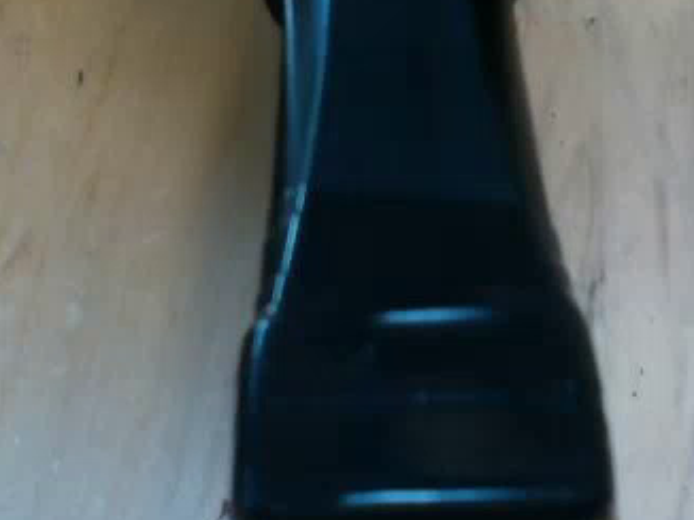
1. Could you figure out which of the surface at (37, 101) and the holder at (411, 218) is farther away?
The surface at (37, 101)
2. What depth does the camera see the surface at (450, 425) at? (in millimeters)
89 millimeters
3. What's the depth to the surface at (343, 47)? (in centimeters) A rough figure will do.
11 centimeters
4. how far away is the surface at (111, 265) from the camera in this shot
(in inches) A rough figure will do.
10 inches
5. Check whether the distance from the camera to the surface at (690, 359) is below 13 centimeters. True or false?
False
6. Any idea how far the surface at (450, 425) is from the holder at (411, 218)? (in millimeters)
19 millimeters
